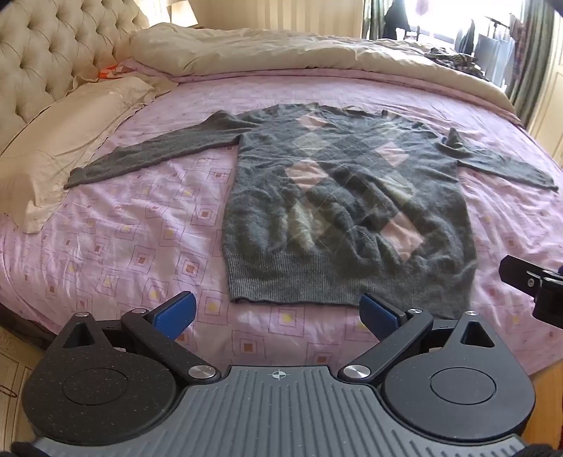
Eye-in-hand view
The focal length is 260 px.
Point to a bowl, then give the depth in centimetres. Can't see any bowl
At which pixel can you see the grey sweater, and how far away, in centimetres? (x=348, y=211), 34 centimeters
